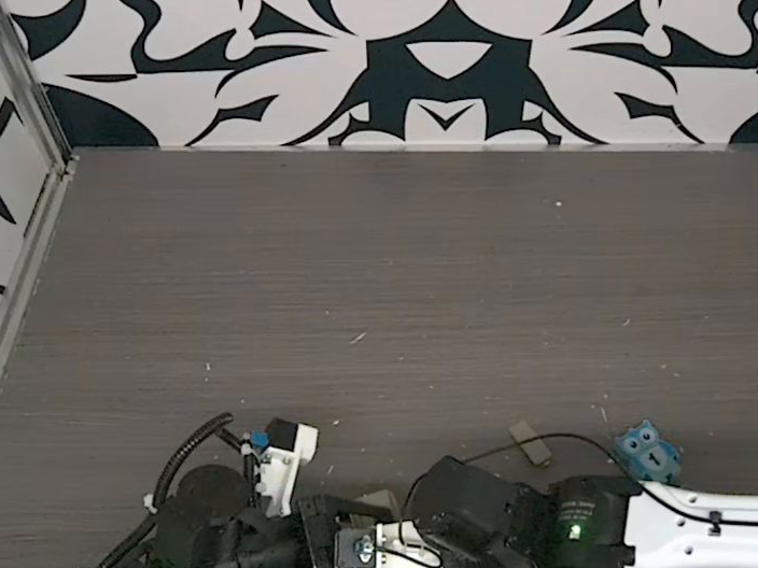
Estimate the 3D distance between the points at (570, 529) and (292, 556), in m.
0.27
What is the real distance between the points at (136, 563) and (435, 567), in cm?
24.7
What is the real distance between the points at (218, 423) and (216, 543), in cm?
9.5
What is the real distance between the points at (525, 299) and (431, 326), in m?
0.13
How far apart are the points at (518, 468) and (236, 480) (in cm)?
37.9
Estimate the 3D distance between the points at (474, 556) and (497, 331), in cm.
44.8
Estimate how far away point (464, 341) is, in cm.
102.4
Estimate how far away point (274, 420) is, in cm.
78.1
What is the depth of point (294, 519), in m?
0.72
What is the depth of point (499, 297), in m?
1.06
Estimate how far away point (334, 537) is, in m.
0.74
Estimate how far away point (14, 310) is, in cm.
110.8
